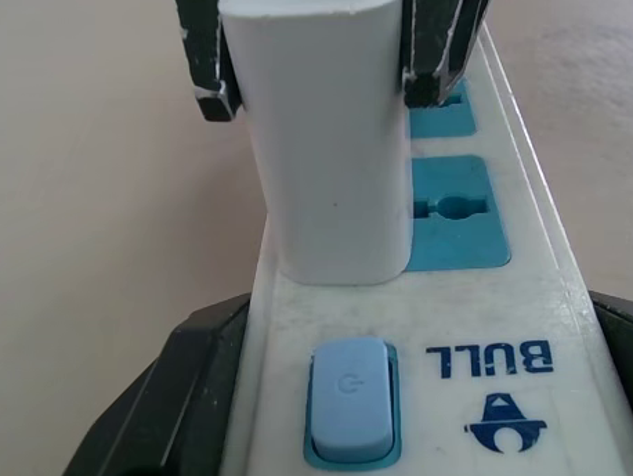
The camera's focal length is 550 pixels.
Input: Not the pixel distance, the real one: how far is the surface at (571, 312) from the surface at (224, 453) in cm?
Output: The estimated distance from the surface at (224, 453) to the surface at (571, 312) is 5.6cm.
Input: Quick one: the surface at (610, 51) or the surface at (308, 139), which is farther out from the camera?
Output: Of the surface at (308, 139) and the surface at (610, 51), the one with the larger depth is the surface at (610, 51).
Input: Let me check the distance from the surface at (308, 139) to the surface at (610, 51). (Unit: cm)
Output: The real-world distance between the surface at (308, 139) and the surface at (610, 51) is approximately 17.6cm.
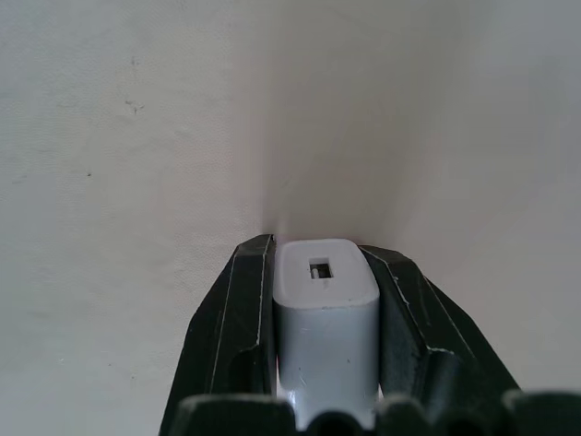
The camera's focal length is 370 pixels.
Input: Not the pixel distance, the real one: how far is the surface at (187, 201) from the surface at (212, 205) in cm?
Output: The estimated distance from the surface at (212, 205) to the surface at (187, 201) is 0.7cm.
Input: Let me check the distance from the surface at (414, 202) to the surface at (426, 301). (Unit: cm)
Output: The real-world distance between the surface at (414, 202) and the surface at (426, 301) is approximately 3.7cm.
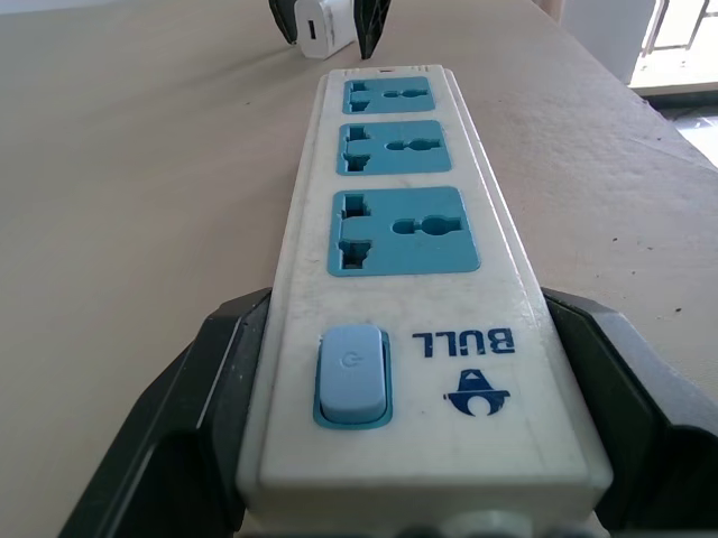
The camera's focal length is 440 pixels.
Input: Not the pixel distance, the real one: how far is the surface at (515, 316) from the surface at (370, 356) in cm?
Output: The estimated distance from the surface at (370, 356) to the surface at (515, 316) is 2.9cm.
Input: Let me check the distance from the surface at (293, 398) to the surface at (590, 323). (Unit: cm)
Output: The real-world distance between the surface at (293, 398) and the surface at (590, 323) is approximately 5.0cm.
